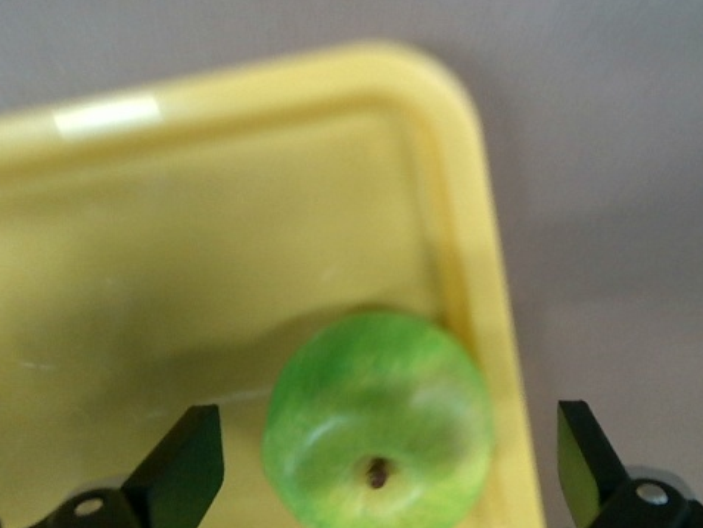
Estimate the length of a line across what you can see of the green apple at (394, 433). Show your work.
Physical size ≈ 7.7 cm
Endpoints: (264, 433), (492, 433)
Size in pixels = 492 - 264 = 228 px
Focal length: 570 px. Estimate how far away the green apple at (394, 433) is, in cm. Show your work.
Depth = focal length · physical size / size in pixels = 570 · 7.7 / 228 = 19.2 cm
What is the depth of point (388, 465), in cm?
18.4
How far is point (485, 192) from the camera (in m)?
0.193
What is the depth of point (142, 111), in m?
0.193
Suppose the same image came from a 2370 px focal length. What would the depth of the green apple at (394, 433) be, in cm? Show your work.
Depth = focal length · physical size / size in pixels = 2370 · 7.7 / 228 = 80.0 cm
